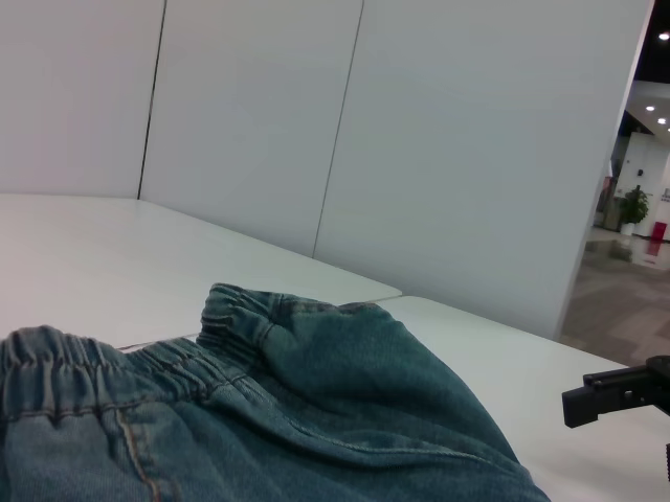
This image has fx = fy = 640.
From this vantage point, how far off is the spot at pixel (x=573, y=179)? 0.817m
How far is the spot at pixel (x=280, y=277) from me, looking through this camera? 0.821m
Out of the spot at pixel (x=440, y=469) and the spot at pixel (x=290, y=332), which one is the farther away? the spot at pixel (x=290, y=332)
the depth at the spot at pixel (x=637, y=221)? 4.121m
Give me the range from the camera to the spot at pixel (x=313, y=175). 1.011m
